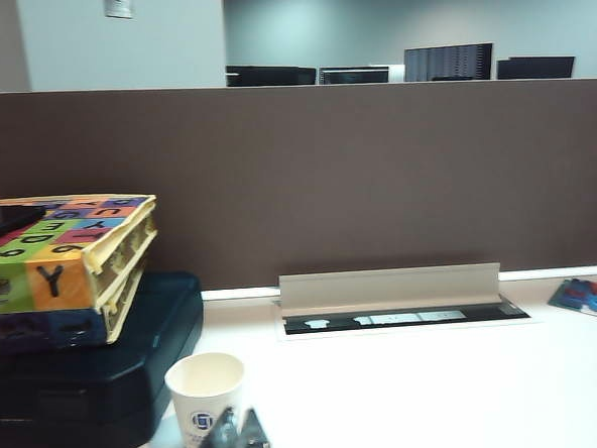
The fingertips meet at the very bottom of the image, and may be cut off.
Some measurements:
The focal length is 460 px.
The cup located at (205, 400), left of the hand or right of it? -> It's left for the cup located at (205, 400).
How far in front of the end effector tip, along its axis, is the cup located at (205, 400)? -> Roughly 21.7 cm.
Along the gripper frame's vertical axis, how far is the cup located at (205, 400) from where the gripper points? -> You'd move 23.2 cm down.
